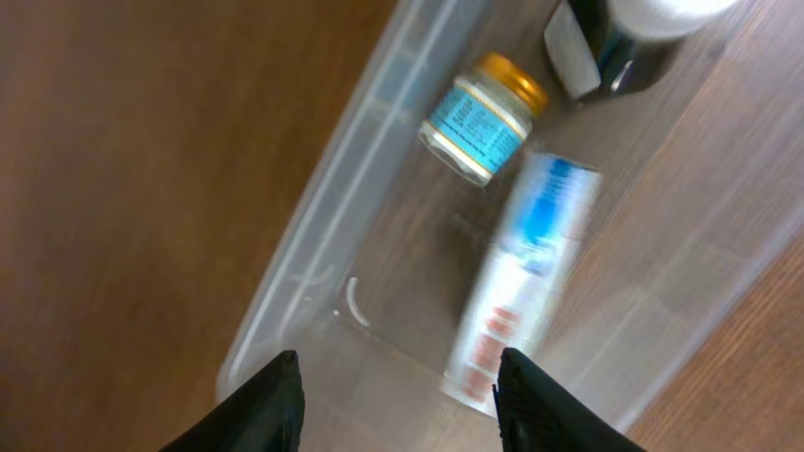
tool tip to the dark bottle, distance please
A. 10.7 cm B. 16.2 cm
Answer: A. 10.7 cm
